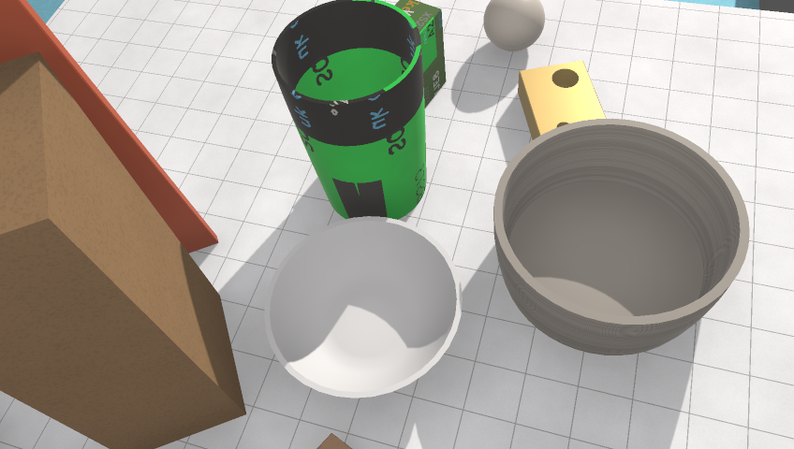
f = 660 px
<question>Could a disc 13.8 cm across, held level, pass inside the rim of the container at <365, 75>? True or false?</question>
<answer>false</answer>
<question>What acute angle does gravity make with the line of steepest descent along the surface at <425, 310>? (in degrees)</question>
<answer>56°</answer>
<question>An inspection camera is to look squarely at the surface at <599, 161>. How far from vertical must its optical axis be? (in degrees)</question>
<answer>83°</answer>
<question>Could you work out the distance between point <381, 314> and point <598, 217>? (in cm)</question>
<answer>14.1 cm</answer>
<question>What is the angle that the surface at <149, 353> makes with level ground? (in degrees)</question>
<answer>90°</answer>
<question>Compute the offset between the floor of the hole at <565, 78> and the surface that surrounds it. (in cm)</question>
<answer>1.5 cm</answer>
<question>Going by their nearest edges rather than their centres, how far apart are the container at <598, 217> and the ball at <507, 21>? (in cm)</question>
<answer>10.6 cm</answer>
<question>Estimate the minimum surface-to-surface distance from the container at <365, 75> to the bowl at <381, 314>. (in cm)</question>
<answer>1.1 cm</answer>
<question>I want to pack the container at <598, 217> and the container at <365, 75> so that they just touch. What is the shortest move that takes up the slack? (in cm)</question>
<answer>5.0 cm</answer>
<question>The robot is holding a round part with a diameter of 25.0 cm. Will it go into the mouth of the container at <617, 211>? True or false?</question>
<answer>false</answer>
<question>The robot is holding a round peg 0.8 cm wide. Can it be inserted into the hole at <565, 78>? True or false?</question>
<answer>true</answer>
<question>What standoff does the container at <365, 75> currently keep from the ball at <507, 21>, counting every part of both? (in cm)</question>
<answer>9.9 cm</answer>
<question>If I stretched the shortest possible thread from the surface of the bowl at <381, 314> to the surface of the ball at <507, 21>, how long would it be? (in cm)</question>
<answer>16.5 cm</answer>
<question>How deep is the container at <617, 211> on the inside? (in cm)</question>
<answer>4.7 cm</answer>
